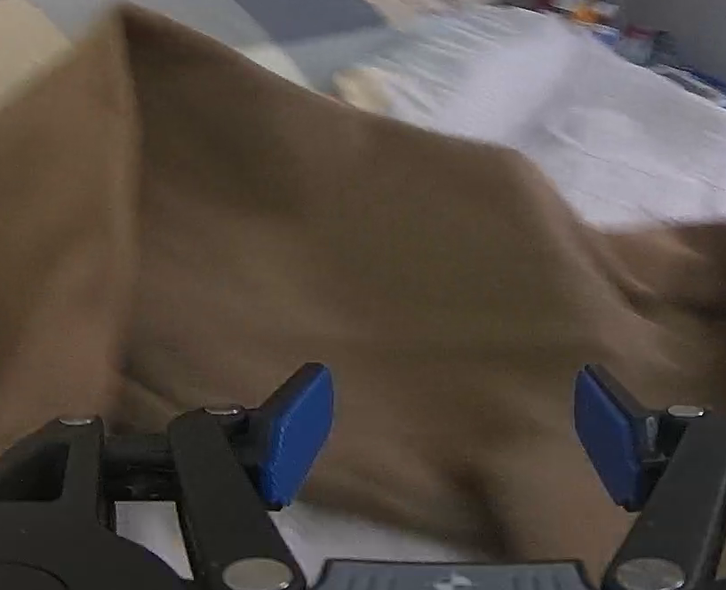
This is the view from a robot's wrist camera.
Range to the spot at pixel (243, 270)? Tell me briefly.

The distance between the lens and the spot at pixel (243, 270) is 0.351 meters.

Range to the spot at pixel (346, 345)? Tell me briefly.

The distance between the lens and the spot at pixel (346, 345) is 0.363 meters.

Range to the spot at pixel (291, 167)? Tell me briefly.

The distance between the lens and the spot at pixel (291, 167) is 0.362 meters.

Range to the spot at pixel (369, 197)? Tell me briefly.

The distance between the lens and the spot at pixel (369, 197) is 0.382 meters.

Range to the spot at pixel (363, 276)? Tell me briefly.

The distance between the lens and the spot at pixel (363, 276) is 0.381 meters.

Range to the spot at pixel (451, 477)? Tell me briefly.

The distance between the lens and the spot at pixel (451, 477) is 0.321 meters.

